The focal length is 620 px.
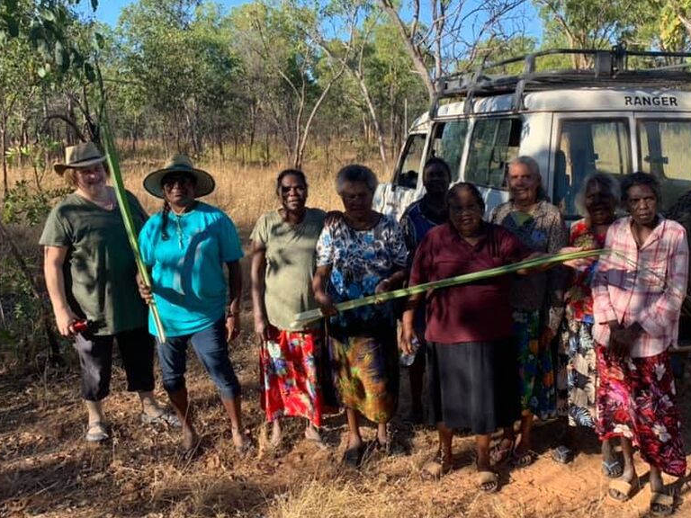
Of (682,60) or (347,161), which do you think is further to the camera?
(347,161)

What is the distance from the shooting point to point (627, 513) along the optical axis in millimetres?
2669

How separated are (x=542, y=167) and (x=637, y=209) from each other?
102 cm

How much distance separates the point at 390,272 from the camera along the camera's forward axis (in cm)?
290

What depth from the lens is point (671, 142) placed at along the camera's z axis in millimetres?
3613

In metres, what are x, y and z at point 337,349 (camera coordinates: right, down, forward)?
(-0.04, 0.45, 3.10)

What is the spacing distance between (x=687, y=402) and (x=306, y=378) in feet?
7.80

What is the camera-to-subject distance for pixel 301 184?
2.97 meters

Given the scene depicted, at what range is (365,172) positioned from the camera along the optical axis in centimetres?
285

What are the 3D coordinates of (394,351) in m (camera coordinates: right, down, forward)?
(0.25, 0.46, 3.10)

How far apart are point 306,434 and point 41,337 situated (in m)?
2.14

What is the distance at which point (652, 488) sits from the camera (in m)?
2.69

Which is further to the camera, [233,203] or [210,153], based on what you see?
[210,153]

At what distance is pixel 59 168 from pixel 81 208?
248 mm

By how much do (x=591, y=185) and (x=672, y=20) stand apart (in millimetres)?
5575

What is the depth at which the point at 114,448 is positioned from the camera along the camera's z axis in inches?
133

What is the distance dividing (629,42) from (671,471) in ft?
42.2

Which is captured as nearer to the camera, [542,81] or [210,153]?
[542,81]

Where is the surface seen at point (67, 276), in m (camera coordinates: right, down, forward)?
(-1.41, 0.09, 3.21)

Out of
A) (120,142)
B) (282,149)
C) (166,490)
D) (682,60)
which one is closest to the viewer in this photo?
(166,490)

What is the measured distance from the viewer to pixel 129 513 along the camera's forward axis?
2822 mm

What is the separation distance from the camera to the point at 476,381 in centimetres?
273

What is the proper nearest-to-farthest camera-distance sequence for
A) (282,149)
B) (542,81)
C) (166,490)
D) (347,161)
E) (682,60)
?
(166,490) < (542,81) < (682,60) < (347,161) < (282,149)
